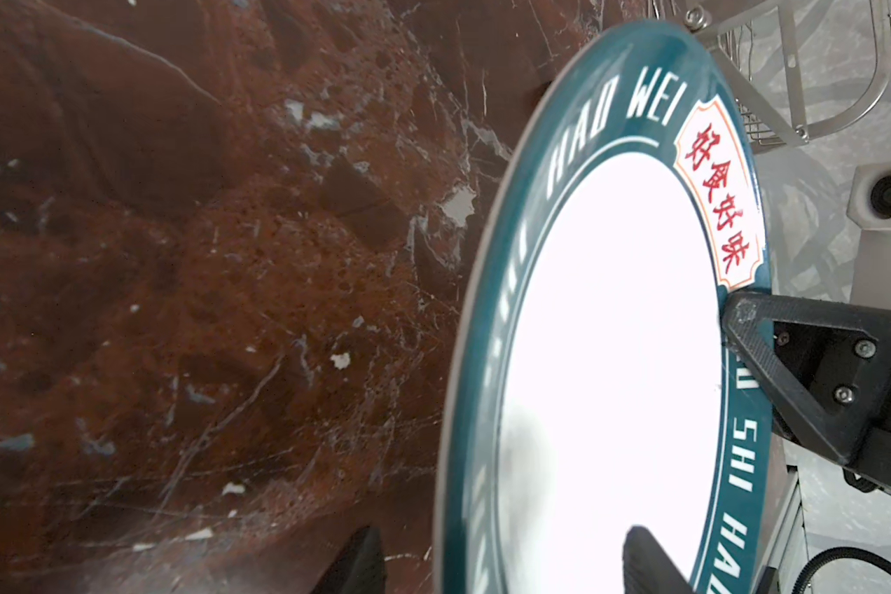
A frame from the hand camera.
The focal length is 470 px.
finger-to-plate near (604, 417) gap (inches) = 1.9
